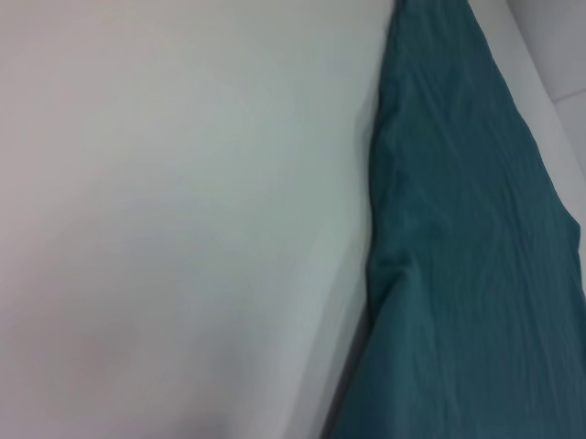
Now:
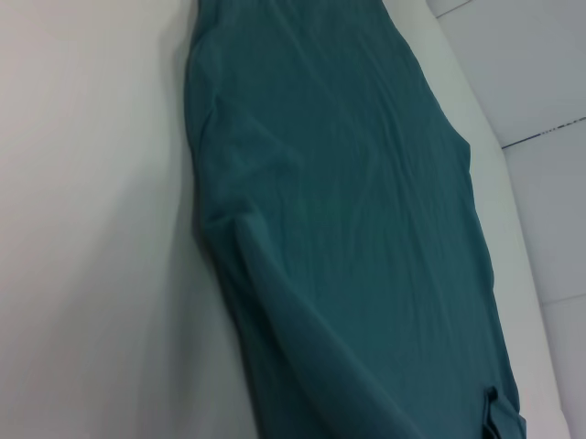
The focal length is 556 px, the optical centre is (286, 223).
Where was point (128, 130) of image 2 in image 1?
[338, 190]
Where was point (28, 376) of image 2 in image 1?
[288, 354]
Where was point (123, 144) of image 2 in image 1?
[335, 200]
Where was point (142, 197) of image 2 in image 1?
[345, 240]
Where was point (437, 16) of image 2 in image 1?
[553, 101]
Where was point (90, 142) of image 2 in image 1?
[319, 197]
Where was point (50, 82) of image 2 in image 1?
[300, 153]
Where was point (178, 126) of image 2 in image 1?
[365, 189]
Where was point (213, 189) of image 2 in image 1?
[388, 241]
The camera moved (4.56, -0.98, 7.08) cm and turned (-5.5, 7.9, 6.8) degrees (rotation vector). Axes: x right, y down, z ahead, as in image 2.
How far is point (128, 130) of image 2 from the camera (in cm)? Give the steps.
Same point in image 1: (338, 190)
Lens distortion: small
With the camera's turn undone = (338, 190) rotated by (5.5, -7.9, -6.8) degrees = (254, 135)
Disparity in x = 254 − 128 = 126 px
Pixels from centre = 254 − 286 = -32 px
Depth = (focal length × move right − pixels from centre × move ahead) ÷ disparity = (556 × 4.56 − (-32) × 7.08) ÷ 126 = (2535.36 − (-226.56)) ÷ 126 = 2761.92 ÷ 126 = 21.9 cm
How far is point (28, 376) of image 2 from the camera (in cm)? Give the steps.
Same point in image 1: (288, 354)
Lens distortion: small
With the camera's turn undone = (288, 354) rotated by (5.5, -7.9, -6.8) degrees = (224, 303)
Disparity in x = 224 − 28 = 196 px
Pixels from centre = 224 − 286 = -62 px
Depth = (focal length × move right − pixels from centre × move ahead) ÷ disparity = (556 × 4.56 − (-62) × 7.08) ÷ 196 = (2535.36 − (-438.96)) ÷ 196 = 2974.32 ÷ 196 = 15.2 cm
